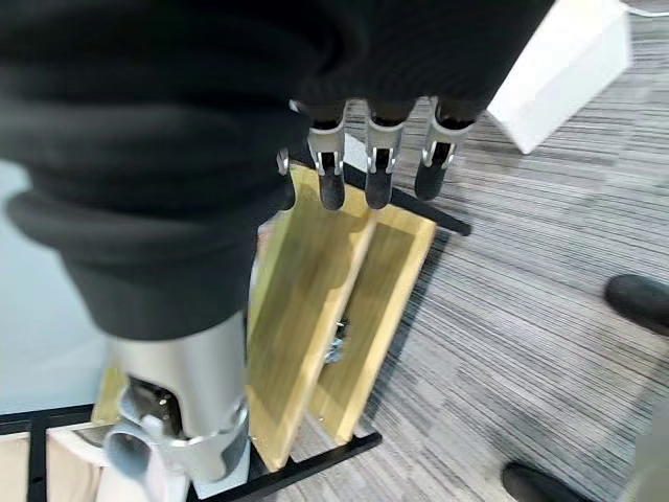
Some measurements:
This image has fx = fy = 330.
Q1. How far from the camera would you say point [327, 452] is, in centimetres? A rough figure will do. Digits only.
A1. 69

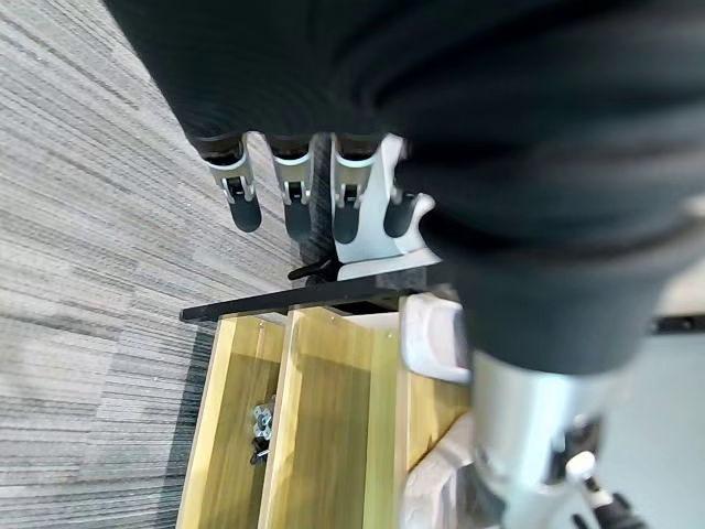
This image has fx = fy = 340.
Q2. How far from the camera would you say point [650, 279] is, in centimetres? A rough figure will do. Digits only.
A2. 6

